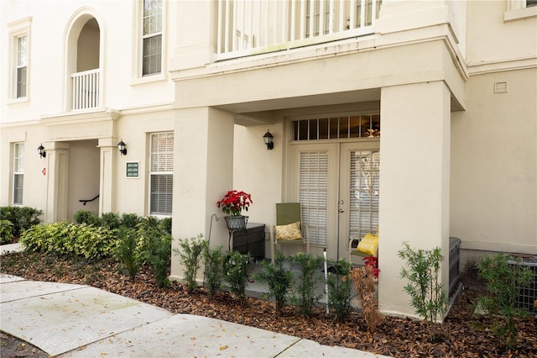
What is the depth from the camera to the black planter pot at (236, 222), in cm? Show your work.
Opposite edges: (224, 218), (248, 218)
Physical size across the line of sight ≈ 36.3 cm
Apparent size = 248 − 224 = 24 px
Focal length ≈ 400 px
Distance from the camera = focal length × physical size / apparent size = 400 × 36.3 / 24 = 605.0 cm
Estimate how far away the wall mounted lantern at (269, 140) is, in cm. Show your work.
Opposite edges: (267, 130), (270, 150)
Physical size across the line of sight ≈ 38.4 cm
Apparent size = √((270 − 267)² + (150 − 130)²) = 20 px
Distance from the camera = focal length × physical size / apparent size = 400 × 38.4 / 20 = 768.0 cm
